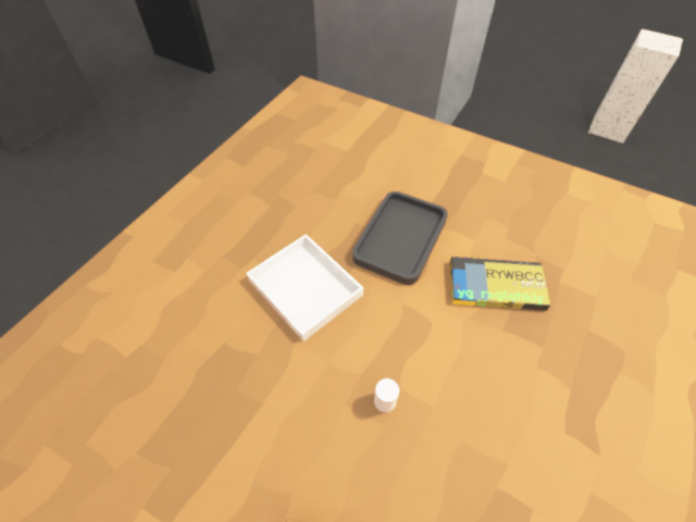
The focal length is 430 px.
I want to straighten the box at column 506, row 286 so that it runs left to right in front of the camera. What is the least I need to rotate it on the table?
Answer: 5°
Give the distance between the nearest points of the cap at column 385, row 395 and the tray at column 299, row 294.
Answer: 8.5cm
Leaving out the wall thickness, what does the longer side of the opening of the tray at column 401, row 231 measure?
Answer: 10.4cm
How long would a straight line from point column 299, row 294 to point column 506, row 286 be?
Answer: 21.3cm
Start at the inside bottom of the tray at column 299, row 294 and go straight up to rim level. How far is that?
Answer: 1.2cm
